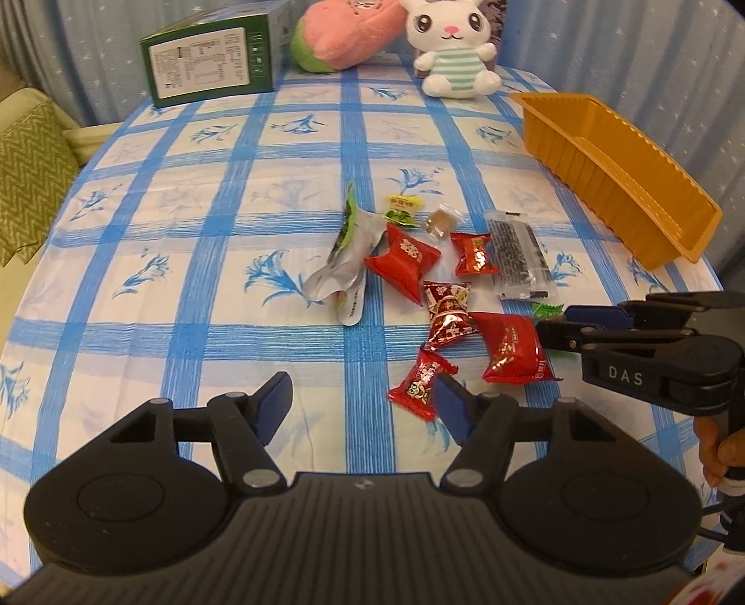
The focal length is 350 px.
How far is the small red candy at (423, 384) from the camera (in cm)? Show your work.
Actual span ≈ 3.8 cm
Edge pixels: (408, 412), (440, 356)
Apparent span = sqrt((440 - 408)^2 + (412 - 356)^2) = 64 px
Depth = focal length * actual span / apparent span = 350 * 3.8 / 64 = 20.8 cm
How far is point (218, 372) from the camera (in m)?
0.206
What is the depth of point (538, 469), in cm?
5.7
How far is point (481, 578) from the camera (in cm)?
3.5
